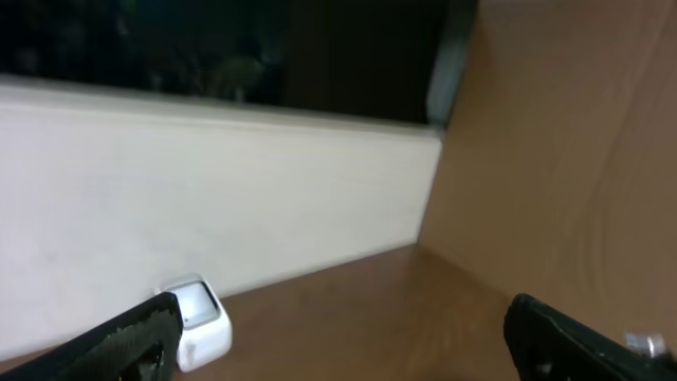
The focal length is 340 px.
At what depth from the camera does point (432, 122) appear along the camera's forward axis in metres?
1.043

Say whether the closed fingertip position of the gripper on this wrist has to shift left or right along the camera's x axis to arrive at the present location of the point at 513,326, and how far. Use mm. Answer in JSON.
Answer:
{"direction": "right", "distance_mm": 48}

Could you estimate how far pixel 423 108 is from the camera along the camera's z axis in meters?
1.006

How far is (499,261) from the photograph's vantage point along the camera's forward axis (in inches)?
37.56

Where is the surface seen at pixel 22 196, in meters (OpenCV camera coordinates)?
(-0.402, 0.007, 0.429)

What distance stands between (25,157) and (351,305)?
1.999 feet

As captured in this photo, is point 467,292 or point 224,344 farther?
point 467,292

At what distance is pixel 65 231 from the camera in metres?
0.473

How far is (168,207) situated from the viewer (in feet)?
1.833

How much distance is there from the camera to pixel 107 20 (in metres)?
0.450

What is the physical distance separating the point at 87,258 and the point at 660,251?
1.078 metres

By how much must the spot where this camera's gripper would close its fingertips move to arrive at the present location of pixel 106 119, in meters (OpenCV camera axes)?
(-0.316, -0.130, 0.364)

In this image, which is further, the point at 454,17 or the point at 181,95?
the point at 454,17

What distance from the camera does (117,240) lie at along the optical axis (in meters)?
0.525

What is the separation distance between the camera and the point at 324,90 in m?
0.736

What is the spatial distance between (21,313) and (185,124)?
348 mm

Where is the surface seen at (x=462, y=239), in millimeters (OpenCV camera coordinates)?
(364, 146, 1024)

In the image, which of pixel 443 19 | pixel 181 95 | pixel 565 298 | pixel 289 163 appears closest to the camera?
pixel 181 95

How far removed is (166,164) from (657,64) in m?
0.961

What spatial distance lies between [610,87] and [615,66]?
0.045 m

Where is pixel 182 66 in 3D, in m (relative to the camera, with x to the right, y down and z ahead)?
(-0.247, -0.194, 0.532)

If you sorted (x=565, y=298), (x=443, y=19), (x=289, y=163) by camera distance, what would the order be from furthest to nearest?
1. (x=443, y=19)
2. (x=565, y=298)
3. (x=289, y=163)

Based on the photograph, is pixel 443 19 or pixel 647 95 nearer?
pixel 647 95

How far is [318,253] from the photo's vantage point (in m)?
0.853

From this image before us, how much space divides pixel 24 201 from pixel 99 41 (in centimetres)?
22.8

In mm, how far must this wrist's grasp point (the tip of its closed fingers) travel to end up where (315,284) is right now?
732

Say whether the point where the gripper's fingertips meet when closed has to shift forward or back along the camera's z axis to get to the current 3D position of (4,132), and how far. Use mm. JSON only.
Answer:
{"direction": "forward", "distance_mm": 304}
